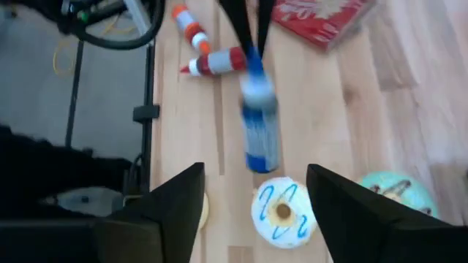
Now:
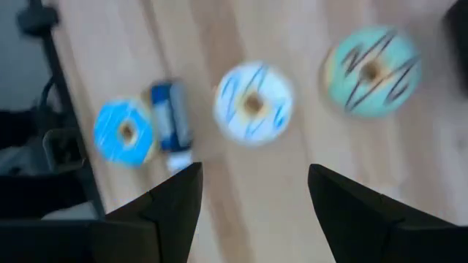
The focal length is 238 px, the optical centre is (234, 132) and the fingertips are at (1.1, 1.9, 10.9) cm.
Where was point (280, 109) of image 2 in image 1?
[304, 223]
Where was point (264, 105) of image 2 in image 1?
[291, 216]
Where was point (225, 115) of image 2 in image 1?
[259, 214]
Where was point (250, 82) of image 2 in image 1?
[283, 193]
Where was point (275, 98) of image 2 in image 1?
[300, 213]
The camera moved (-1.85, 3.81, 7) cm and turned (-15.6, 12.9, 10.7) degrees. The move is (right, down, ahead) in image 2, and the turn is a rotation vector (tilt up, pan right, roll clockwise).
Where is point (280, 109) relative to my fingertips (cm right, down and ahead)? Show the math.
Match in image 1: (304, 223)
Lens distortion: small
With the camera's turn undone = (304, 223) rotated by (15.6, -12.9, -10.7) degrees = (255, 144)
Shift in y = 144 - 109 = 35 px
Pixels from centre = 144 - 132 = 12 px
Depth = (focal length · move down - pixels from centre · move ahead) / shift = (238 · 3.81 - 12 · 7) / 35 = (906.78 - 84) / 35 = 822.78 / 35 = 23.5 cm
Right of the camera = (x - centre x) · depth / focal length = (280 - 234) · 23.5 / 238 = 4.5 cm
Down from the camera = (y - centre y) · depth / focal length = (109 - 132) · 23.5 / 238 = -2.3 cm
Offset = (right, down, depth) - fingertips = (4.5, -2.3, 23.5) - (1.1, 1.9, 10.9) = (3.4, -4.2, 12.6) cm
Would the fingertips close on that exact spot? no
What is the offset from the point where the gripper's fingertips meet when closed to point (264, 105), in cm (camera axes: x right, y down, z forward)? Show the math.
Match in image 1: (291, 216)
Lens distortion: small
With the camera's turn undone = (291, 216) rotated by (15.6, -12.9, -10.7) degrees = (242, 141)
Shift in y = 141 - 105 = 36 px
Pixels from centre = 141 - 132 = 9 px
Depth = (focal length · move down - pixels from centre · move ahead) / shift = (238 · 3.81 - 9 · 7) / 36 = (906.78 - 63) / 36 = 843.78 / 36 = 23.4 cm
Right of the camera = (x - centre x) · depth / focal length = (264 - 234) · 23.4 / 238 = 2.9 cm
Down from the camera = (y - centre y) · depth / focal length = (105 - 132) · 23.4 / 238 = -2.7 cm
Offset = (right, down, depth) - fingertips = (2.9, -2.7, 23.4) - (1.1, 1.9, 10.9) = (1.8, -4.6, 12.5) cm
Would the fingertips close on that exact spot? no
